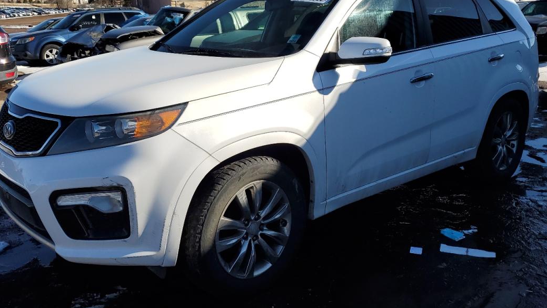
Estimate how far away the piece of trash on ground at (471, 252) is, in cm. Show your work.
Endpoints: (439, 248), (495, 256)
Actual size ≈ 39.2 cm
Apparent size = √((495 − 439)² + (256 − 248)²) = 57 px
Focal length ≈ 510 px
Distance from the camera = focal length × actual size ÷ apparent size = 510 × 39.2 ÷ 57 = 350.7 cm
